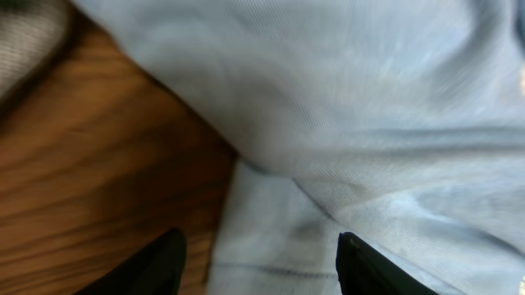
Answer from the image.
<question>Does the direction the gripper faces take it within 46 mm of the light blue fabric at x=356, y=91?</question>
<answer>no</answer>
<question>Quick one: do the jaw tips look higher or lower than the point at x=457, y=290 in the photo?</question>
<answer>higher</answer>
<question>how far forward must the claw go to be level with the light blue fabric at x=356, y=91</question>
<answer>41 mm</answer>
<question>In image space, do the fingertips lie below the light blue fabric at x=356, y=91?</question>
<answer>yes</answer>
